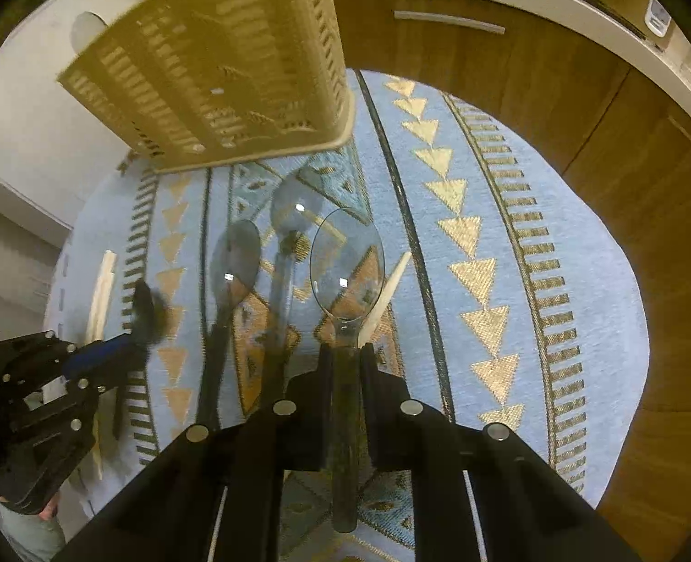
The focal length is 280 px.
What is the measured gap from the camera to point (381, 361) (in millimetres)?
138

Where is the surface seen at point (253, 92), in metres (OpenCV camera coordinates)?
(-0.052, -0.106, 0.126)

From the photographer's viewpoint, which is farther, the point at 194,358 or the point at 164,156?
the point at 164,156

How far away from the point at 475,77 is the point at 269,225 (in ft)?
1.253

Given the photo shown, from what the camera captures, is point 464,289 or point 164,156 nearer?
point 464,289

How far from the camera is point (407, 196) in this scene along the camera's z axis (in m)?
0.159

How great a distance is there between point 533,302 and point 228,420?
0.187m

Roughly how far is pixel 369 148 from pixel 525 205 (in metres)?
0.108

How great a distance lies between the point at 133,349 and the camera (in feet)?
0.457

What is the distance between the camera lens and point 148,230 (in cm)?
18.7

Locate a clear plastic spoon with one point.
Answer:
(347, 262)

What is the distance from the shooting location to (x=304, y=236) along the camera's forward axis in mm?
161

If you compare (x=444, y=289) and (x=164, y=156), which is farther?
(x=164, y=156)

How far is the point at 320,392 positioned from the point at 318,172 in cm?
13.8

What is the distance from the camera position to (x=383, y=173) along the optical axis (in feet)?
0.542

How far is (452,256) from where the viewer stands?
14.7 cm

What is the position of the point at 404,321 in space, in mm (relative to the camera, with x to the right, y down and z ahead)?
(30, 21, 141)

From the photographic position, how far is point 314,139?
0.169m
